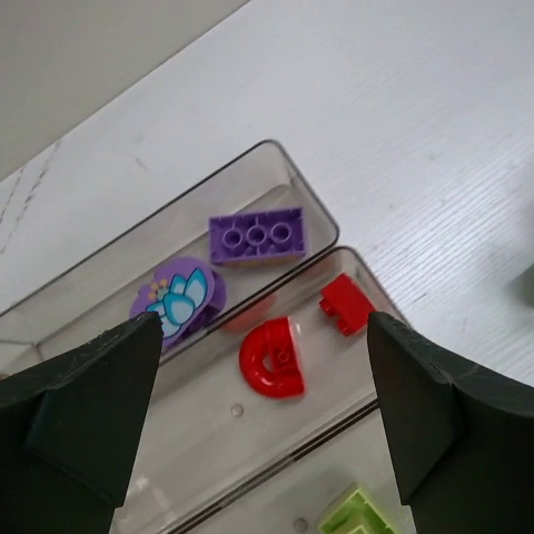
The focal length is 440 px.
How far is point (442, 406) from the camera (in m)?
0.081
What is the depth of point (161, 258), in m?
0.314
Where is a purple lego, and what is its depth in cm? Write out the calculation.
Location: (256, 238)
Edges: (210, 243), (304, 232)
Size in pixels = √((304 - 210)² + (243 - 232)²) = 95 px
Actual size ≈ 6.3 cm
Depth = focal length × actual size / size in pixels = 440 × 6.3 / 95 = 29.2 cm
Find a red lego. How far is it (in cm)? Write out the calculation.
Location: (270, 339)
Edges: (260, 325), (277, 398)
Size in pixels = √((277 - 260)² + (398 - 325)²) = 75 px
Actual size ≈ 4.6 cm
Depth = focal length × actual size / size in pixels = 440 × 4.6 / 75 = 27.0 cm
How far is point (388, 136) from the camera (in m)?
0.307
